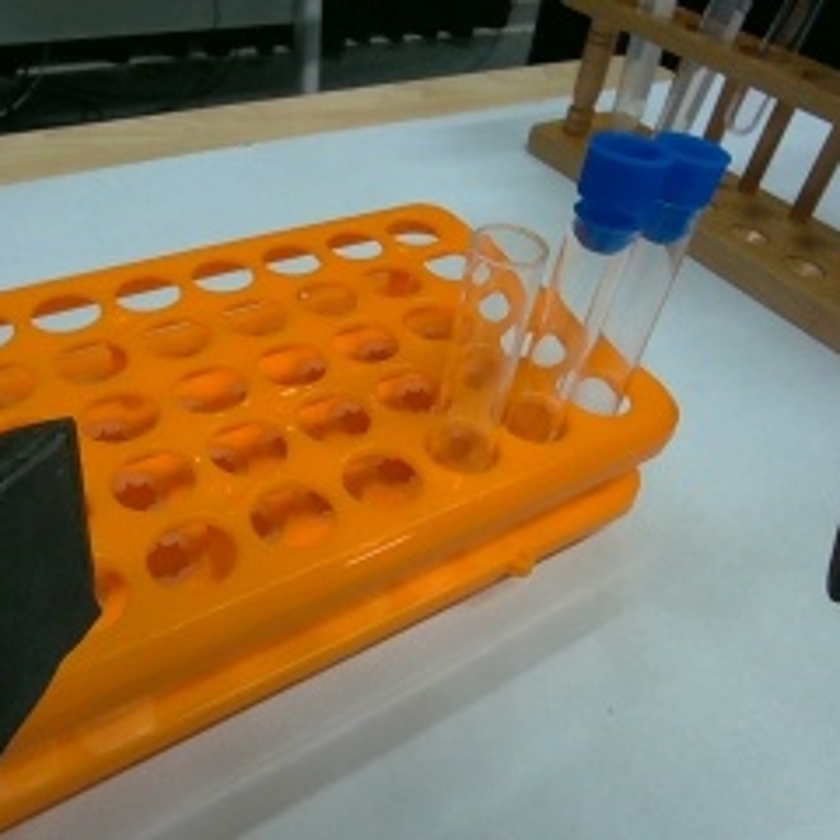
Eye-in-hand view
**Question:** How far away from the viewer does the blue cap @ column 621, row 176 sit? No need to be exact. Spell it out.
**Answer:** Fourteen centimetres.

**Question:** how long is the blue cap @ column 621, row 176
No need to be exact. Spell it out.
**Answer:** Two centimetres.

